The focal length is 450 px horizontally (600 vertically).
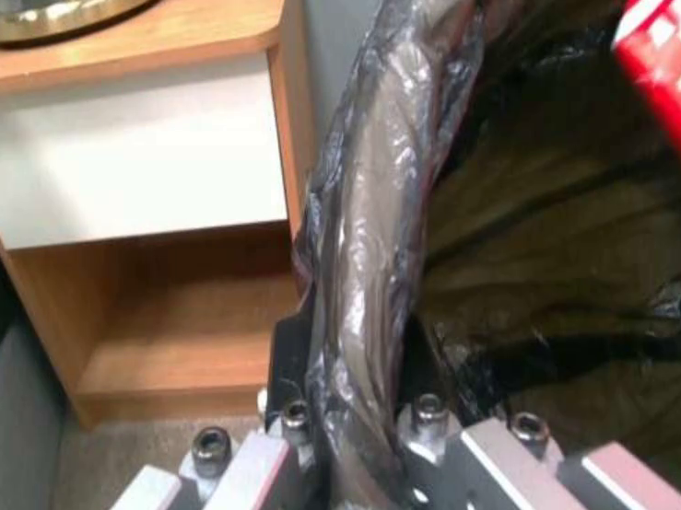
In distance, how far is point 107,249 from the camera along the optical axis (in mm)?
742

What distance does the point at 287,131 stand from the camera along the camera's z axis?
1.532 ft

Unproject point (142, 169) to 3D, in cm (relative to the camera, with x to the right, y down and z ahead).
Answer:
(-22.0, -7.1, 48.2)

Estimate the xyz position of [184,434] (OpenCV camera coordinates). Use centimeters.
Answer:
(-24.6, 21.2, 67.4)

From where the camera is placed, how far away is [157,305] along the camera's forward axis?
2.533ft

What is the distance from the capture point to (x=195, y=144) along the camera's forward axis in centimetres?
47.0

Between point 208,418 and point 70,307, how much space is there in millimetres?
246

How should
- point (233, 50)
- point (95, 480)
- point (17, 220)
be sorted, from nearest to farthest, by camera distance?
point (233, 50)
point (17, 220)
point (95, 480)

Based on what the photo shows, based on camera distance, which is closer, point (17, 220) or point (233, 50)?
point (233, 50)

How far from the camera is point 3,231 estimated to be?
0.515 m

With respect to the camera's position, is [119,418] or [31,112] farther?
[119,418]

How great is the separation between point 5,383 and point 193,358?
25.3cm

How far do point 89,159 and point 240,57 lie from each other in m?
0.196

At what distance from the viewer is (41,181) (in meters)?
0.486

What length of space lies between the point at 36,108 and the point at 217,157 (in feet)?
0.631

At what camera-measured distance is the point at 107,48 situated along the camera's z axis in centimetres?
44.3

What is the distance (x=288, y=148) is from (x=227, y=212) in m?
0.094

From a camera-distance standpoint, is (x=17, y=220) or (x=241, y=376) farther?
(x=241, y=376)

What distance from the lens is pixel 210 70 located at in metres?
0.434

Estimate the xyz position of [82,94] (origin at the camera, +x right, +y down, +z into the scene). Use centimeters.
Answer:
(-26.4, -12.4, 44.1)

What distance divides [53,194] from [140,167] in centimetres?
11.5

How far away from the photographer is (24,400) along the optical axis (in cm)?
57.8

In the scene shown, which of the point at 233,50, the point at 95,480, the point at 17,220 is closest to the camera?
the point at 233,50
